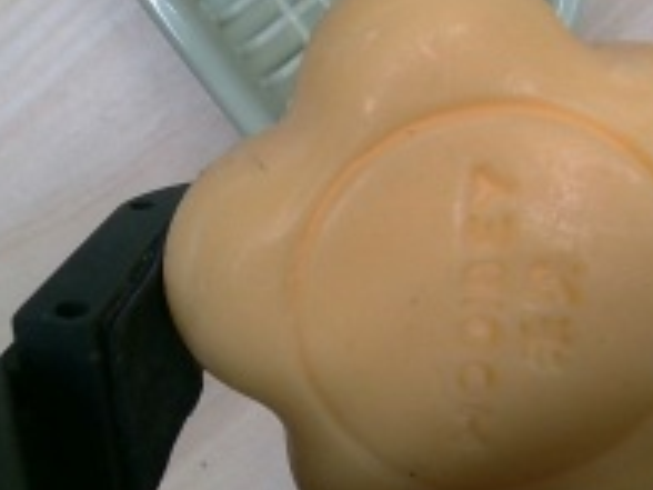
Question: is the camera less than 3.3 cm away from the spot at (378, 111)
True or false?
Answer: false

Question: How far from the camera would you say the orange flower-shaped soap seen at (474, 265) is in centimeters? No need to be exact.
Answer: 7 cm

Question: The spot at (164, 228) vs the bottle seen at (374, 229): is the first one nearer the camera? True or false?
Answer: can't see any bottle

